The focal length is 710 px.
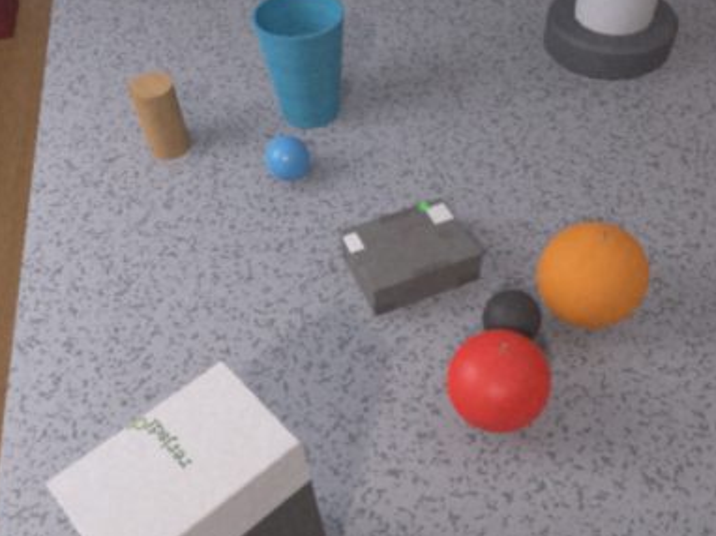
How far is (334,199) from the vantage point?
0.635 m

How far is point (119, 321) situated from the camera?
1.827 ft

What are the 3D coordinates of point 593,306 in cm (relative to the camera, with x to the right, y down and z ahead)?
(16.1, 2.6, 48.1)

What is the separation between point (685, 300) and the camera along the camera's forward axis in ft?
1.759

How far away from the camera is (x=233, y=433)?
29.8 centimetres

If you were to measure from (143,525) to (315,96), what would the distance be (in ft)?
1.565

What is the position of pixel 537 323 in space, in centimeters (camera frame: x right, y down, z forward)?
(12.6, 3.9, 49.3)

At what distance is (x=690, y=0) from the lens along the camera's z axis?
0.816 meters

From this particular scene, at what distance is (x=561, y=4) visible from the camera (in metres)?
0.758

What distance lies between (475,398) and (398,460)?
0.234 ft

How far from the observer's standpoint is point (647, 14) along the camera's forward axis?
0.708 m

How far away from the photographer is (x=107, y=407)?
0.504 meters

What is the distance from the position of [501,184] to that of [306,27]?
23.9 cm

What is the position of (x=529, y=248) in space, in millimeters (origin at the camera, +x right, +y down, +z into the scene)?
(141, -16, 582)

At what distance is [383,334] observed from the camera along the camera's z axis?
533 mm

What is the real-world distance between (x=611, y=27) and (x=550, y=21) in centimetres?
6.3
